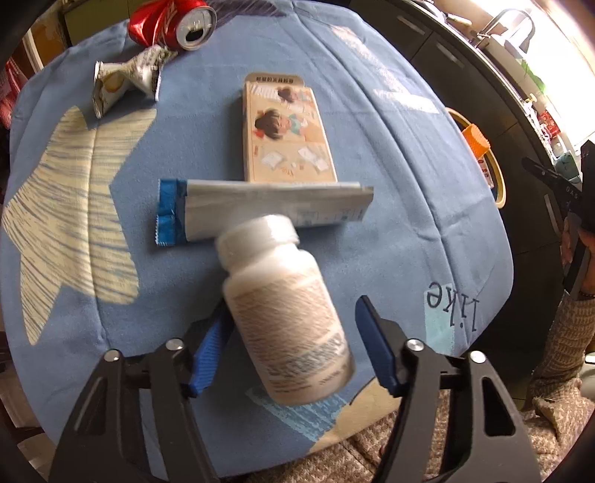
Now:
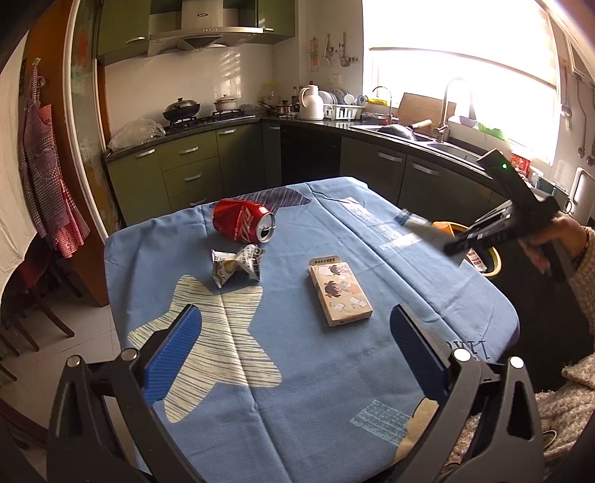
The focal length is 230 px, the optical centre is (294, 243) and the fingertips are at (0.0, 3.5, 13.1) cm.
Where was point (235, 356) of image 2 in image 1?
[84, 236]
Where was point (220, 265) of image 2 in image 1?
[102, 82]
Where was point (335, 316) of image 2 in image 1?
[259, 177]
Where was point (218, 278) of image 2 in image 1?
[100, 103]
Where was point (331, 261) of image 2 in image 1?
[285, 82]
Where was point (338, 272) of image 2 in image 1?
[291, 99]
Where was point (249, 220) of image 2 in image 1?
[170, 16]
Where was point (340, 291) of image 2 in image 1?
[283, 131]
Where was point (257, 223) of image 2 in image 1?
[181, 20]
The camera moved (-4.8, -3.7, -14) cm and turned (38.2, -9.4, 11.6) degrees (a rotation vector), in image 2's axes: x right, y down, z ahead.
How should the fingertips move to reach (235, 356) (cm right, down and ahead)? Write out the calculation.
In image 1: (84, 236)
Lens distortion: too large to triangulate
Estimated depth: about 23.8 cm
Right of the camera: about -6.9 cm
Down from the camera: about 13.1 cm
Offset = (right, down, depth) - fingertips = (-6.9, 13.1, 23.8) - (0.0, 3.5, 13.1) = (-6.9, 9.6, 10.7) cm
Between the fingers? no
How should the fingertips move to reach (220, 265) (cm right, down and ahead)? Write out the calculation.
In image 1: (102, 82)
Lens distortion: too large to triangulate
Estimated depth: about 31.9 cm
Right of the camera: about -10.8 cm
Down from the camera: about 3.1 cm
Offset = (right, down, depth) - fingertips = (-10.8, 3.1, 31.9) - (0.0, 3.5, 13.1) = (-10.8, -0.4, 18.8) cm
Between the fingers? no
